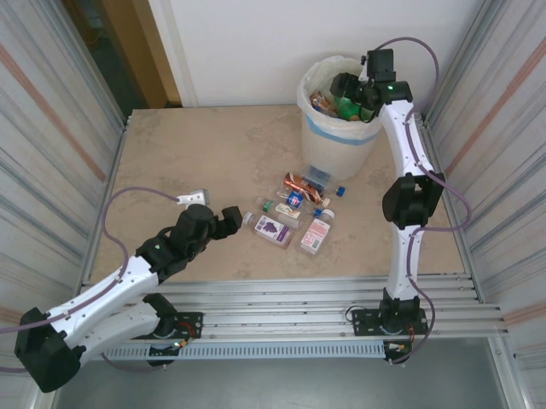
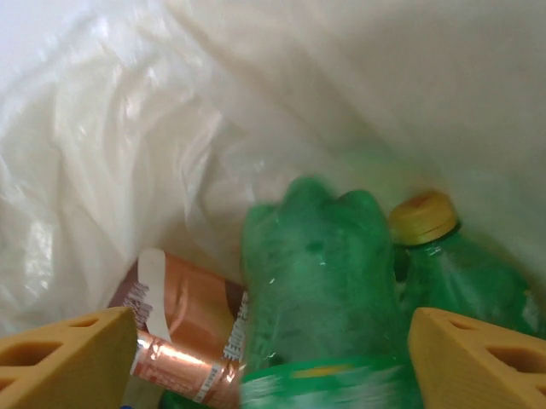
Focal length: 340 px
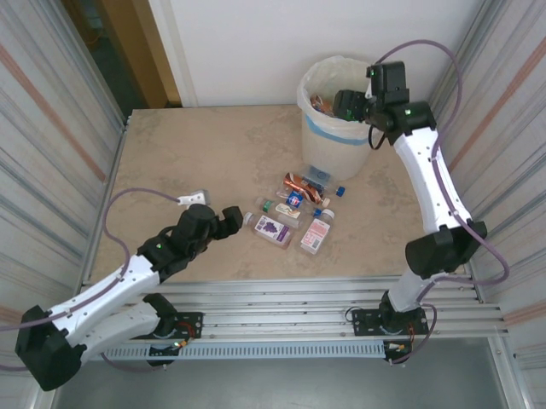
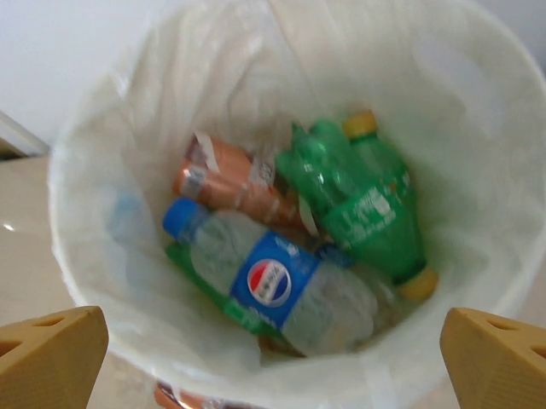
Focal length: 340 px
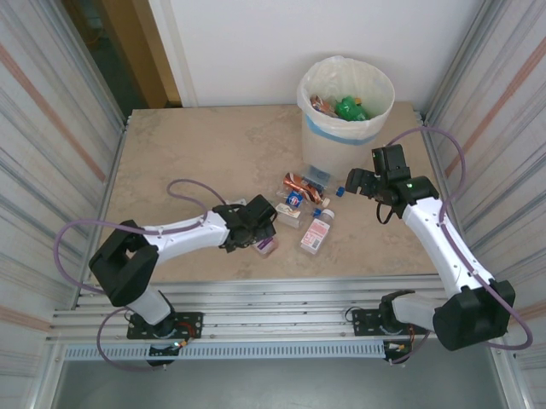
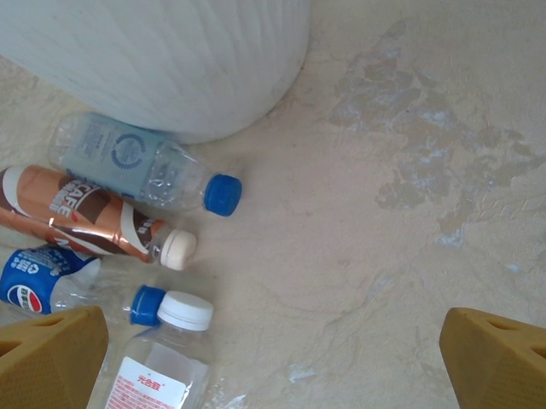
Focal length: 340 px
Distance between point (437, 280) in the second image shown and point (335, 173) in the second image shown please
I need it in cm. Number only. 7.2
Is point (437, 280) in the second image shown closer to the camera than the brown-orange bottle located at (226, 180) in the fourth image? Yep.
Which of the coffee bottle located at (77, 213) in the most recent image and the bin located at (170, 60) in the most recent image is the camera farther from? coffee bottle
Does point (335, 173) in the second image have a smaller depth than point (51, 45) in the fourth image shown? Yep.
